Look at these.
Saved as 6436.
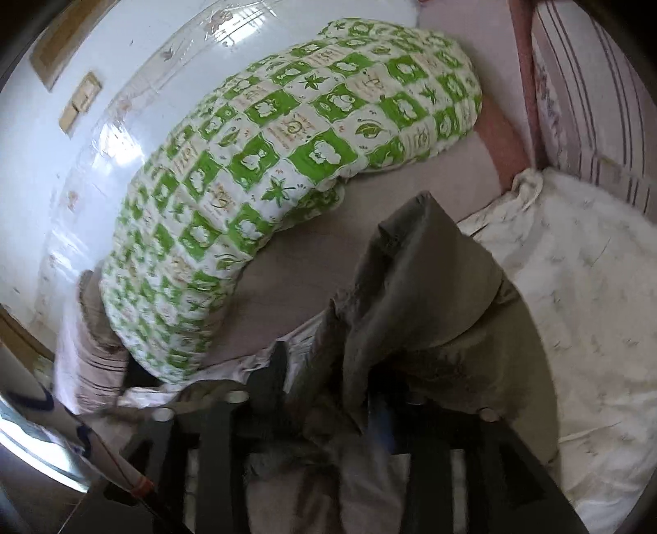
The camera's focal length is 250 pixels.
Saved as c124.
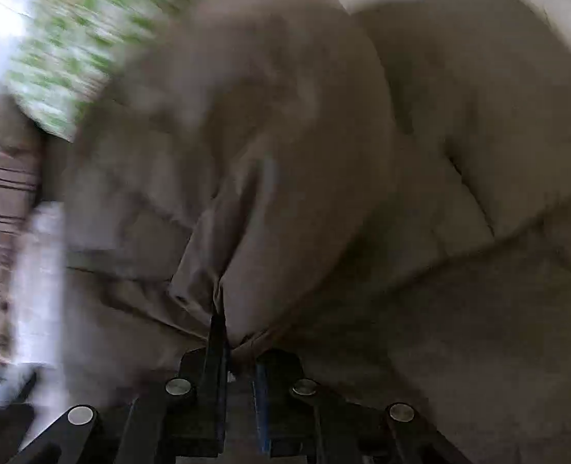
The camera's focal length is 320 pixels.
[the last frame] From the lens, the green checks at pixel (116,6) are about 24.8 centimeters away.
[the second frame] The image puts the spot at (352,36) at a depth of 11.6 centimeters.
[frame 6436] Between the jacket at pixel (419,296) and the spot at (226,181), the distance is 20.4 centimeters.
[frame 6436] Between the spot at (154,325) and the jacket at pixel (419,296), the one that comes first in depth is the jacket at pixel (419,296).
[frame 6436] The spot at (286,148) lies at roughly 19.2 centimeters from the camera.
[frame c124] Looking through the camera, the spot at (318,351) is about 13.1 centimeters away.
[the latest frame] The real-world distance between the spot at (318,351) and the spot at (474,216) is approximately 8.6 centimeters.
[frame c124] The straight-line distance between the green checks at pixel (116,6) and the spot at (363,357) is 39.2 centimeters.
